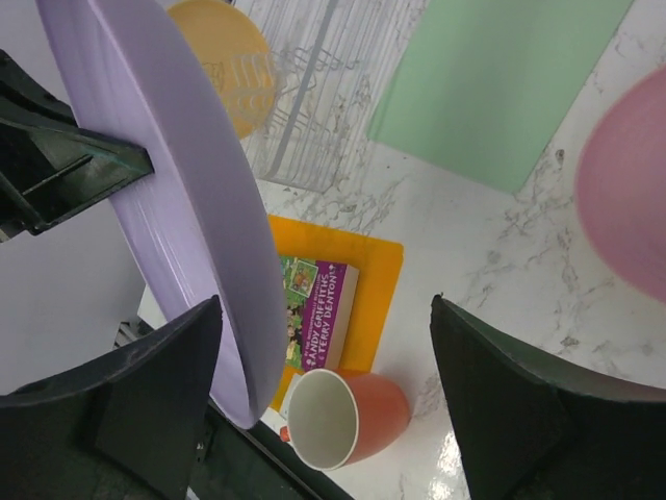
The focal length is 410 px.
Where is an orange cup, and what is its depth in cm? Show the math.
Position in the image: (346, 417)
Edges: (287, 419), (409, 419)
Apparent span = 409 - 287 = 122 px
True span ≈ 11.7 cm
Depth = focal length * true span / apparent span = 410 * 11.7 / 122 = 39.3 cm
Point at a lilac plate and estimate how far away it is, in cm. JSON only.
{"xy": [135, 82], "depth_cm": 10.5}
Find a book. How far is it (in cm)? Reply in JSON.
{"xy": [319, 286], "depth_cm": 47.7}
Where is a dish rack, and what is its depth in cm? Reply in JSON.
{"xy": [329, 98], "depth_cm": 57.8}
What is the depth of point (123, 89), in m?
0.195
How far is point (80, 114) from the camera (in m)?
0.223
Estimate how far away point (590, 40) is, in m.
0.362
